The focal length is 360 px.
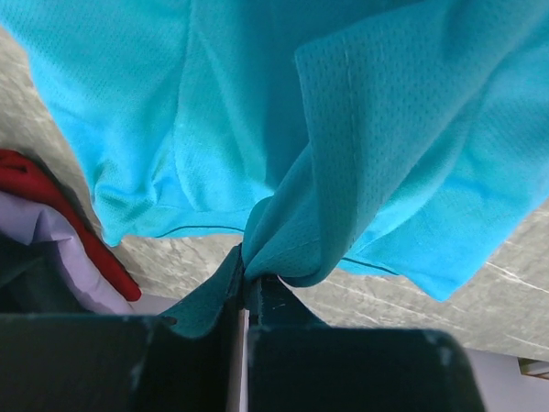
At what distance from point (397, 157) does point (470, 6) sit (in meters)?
0.048

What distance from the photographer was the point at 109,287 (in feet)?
0.988

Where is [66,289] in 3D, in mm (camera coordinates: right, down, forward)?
(-143, 57, 241)

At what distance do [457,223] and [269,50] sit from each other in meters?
0.131

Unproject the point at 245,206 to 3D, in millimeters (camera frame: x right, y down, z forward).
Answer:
(-18, 0, 220)

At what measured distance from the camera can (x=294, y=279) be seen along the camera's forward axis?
0.374 feet

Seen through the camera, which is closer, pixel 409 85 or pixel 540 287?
pixel 409 85

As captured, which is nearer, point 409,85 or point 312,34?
point 409,85

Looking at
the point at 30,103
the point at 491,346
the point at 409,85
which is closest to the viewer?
the point at 409,85

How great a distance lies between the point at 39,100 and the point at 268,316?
6.70 inches

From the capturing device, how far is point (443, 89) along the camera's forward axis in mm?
106

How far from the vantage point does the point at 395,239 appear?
21.0 cm

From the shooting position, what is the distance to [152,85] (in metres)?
0.142

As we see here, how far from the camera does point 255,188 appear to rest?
20.2 cm

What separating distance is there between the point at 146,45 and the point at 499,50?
0.384 ft

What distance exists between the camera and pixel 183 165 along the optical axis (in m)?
0.188

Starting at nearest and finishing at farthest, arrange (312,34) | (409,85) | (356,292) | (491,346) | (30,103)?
(409,85) < (312,34) < (30,103) < (356,292) < (491,346)

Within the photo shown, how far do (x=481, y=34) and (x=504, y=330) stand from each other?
0.341 meters

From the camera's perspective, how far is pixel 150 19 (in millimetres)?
124

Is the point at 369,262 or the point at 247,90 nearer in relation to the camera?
the point at 247,90

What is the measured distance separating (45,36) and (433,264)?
217 millimetres

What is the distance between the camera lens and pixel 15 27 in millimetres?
123

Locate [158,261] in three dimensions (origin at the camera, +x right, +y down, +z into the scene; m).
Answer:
(-0.107, 0.052, 0.327)
